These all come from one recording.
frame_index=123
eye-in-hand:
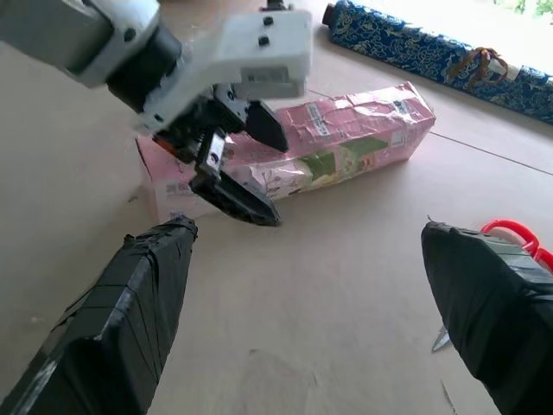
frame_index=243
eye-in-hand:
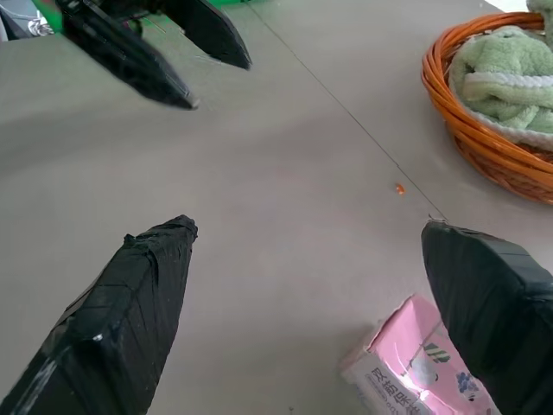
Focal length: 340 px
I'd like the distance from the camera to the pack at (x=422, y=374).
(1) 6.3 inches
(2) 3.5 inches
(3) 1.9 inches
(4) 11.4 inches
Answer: (1)
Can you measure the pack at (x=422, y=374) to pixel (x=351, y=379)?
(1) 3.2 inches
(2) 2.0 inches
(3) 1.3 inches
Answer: (2)
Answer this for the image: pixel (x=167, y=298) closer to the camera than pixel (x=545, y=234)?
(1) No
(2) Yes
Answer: (2)
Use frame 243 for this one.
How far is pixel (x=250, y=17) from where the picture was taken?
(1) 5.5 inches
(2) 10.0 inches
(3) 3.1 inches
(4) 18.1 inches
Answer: (4)
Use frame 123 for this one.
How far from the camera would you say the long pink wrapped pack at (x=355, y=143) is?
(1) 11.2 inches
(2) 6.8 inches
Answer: (1)
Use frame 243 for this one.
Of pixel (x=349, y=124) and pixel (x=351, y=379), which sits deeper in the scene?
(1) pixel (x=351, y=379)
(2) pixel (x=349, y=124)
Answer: (2)
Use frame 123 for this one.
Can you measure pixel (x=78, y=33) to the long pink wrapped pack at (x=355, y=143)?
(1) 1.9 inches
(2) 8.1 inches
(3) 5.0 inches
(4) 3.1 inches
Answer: (2)
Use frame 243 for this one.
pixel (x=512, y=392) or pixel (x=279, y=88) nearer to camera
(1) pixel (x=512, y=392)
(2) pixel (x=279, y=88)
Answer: (1)
